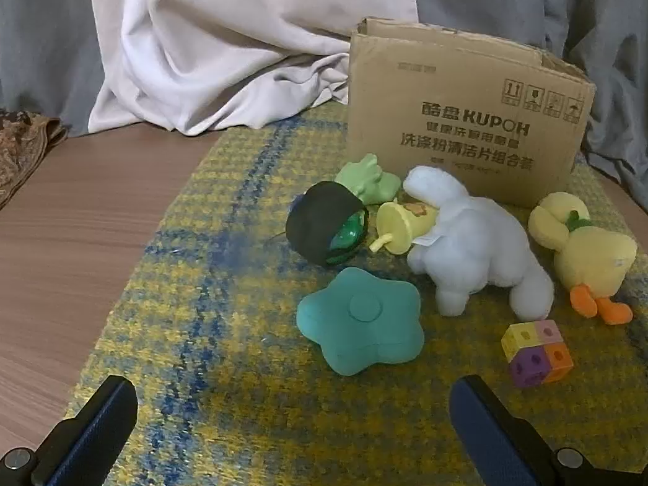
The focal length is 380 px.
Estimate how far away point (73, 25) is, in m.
0.50
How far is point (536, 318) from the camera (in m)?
0.23
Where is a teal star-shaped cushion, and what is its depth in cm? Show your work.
Pixel: (364, 317)
Edge pixels: (302, 332), (420, 304)
Span in pixels = √((420 - 302)² + (332 - 304)²) = 121 px
Real span ≈ 7.8 cm
Distance = focal length × real span / span in pixels = 380 × 7.8 / 121 = 24.5 cm
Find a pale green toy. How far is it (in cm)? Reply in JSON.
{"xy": [364, 177], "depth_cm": 32.5}
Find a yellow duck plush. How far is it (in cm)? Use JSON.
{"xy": [595, 259], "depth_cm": 21.9}
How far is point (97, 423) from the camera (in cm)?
8.0
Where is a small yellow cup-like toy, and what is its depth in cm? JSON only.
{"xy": [398, 222], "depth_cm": 28.4}
